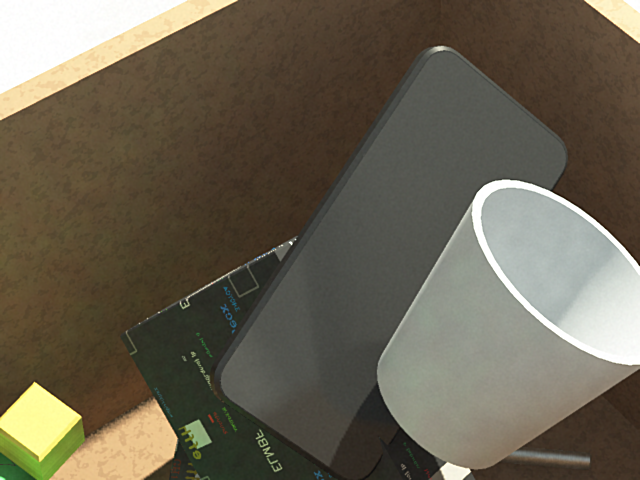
Q1. What is the Euclidean distance between the phone seen at (375, 260) and the cup seen at (494, 345)? (Unit: inches)
A1. Approximately 3.3 inches.

Q2. What is the Euclidean distance between pixel (330, 424) and pixel (100, 467)? (Unit: inches)
A2. Approximately 7.7 inches.

Q3. What is the Euclidean distance between pixel (611, 422) and pixel (38, 408)? (Unit: inches)
A3. Approximately 11.0 inches.

